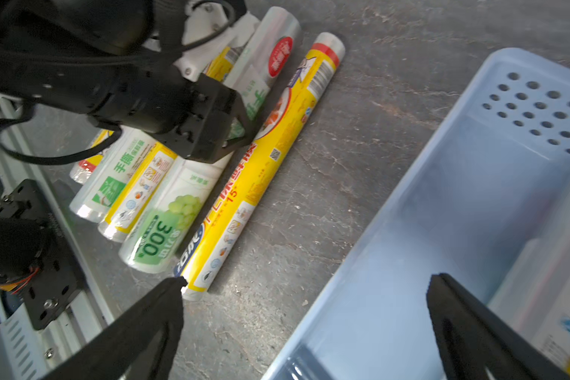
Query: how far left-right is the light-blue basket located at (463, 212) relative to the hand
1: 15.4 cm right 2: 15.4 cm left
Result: 1
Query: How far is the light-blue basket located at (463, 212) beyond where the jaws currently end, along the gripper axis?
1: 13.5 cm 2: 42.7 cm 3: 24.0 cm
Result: 1
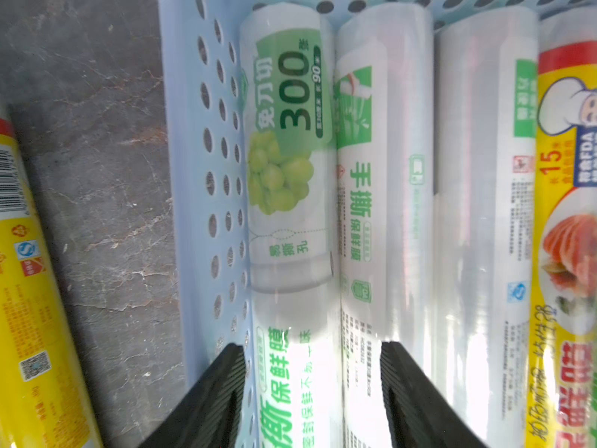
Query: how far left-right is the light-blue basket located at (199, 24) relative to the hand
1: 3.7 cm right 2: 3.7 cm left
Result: 2
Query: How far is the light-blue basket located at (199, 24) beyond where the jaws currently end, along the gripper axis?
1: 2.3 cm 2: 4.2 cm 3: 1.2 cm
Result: 2
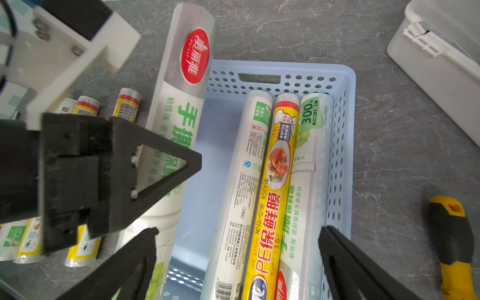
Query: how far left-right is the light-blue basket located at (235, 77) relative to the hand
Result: 0.3 cm left.
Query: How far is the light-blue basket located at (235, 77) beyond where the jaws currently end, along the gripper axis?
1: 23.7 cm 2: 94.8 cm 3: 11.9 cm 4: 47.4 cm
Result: 1
